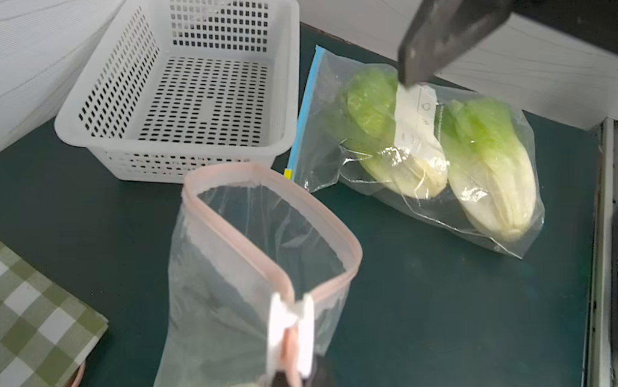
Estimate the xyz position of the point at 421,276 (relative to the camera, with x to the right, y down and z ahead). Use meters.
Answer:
(0.128, 0.086, 0.474)

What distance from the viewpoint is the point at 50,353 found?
37.7 cm

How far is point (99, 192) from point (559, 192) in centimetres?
61.5

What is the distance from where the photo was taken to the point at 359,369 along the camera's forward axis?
1.342 feet

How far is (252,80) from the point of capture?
25.82 inches

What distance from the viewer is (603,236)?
0.529 m

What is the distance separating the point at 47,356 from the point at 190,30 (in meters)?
0.505

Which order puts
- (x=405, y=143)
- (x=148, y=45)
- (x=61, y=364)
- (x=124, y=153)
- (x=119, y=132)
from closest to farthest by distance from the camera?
(x=61, y=364) → (x=124, y=153) → (x=405, y=143) → (x=119, y=132) → (x=148, y=45)

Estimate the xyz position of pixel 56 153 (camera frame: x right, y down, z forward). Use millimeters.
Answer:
(-335, -52, 529)

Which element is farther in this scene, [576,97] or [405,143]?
[576,97]

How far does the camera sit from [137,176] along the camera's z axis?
19.82 inches

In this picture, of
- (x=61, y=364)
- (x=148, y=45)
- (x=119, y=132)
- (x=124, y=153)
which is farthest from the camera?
(x=148, y=45)

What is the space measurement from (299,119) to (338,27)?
16.02 inches

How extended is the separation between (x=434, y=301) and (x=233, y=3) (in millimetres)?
522

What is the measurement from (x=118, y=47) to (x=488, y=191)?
0.517 m

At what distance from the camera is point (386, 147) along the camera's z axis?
482mm

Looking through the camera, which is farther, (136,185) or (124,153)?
(136,185)

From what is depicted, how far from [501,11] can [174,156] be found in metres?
0.374

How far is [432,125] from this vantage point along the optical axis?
1.639 feet

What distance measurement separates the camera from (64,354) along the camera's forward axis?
37.6 cm

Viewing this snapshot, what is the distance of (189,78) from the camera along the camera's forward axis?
64.6cm

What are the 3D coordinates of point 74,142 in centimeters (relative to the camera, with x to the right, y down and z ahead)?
(-24.8, -5.1, 42.0)

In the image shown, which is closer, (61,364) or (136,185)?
(61,364)
